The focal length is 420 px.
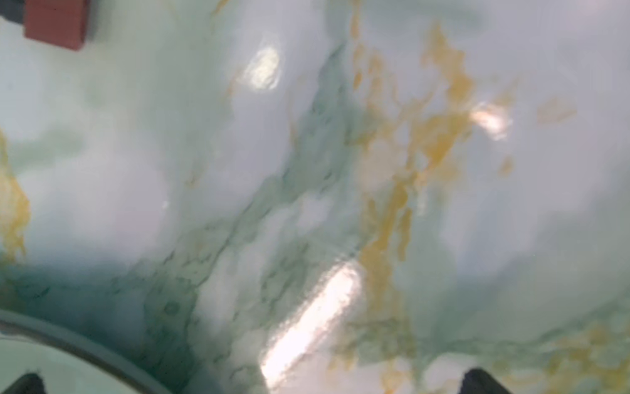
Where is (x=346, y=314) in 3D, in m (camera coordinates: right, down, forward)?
(0.007, 0.028, 0.113)

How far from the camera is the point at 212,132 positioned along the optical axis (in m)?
0.092

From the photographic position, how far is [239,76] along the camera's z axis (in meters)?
0.086

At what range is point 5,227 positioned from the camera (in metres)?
0.104

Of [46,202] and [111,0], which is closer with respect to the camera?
[111,0]

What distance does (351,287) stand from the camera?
0.359 ft

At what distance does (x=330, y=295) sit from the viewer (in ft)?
0.363

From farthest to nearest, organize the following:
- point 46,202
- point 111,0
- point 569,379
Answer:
point 569,379, point 46,202, point 111,0

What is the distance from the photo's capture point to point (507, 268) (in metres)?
0.106

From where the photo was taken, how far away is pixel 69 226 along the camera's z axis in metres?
0.103

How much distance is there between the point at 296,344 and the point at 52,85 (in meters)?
0.088

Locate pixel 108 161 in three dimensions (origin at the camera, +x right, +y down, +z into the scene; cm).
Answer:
(-5.0, -0.8, 9.5)

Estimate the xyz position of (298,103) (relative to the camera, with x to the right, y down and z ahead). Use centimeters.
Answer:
(-0.4, -1.9, 8.9)

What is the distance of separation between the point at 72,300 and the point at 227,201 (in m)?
0.058

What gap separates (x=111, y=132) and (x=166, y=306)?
48 mm

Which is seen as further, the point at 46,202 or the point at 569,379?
the point at 569,379

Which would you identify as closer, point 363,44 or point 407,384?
point 363,44

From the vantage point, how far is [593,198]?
9.8 cm

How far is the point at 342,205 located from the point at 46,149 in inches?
2.87

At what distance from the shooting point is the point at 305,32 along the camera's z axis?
0.270 ft

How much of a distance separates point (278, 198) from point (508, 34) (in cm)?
5.5

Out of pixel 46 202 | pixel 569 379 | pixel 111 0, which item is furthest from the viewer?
pixel 569 379

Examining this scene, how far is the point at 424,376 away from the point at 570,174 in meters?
0.060
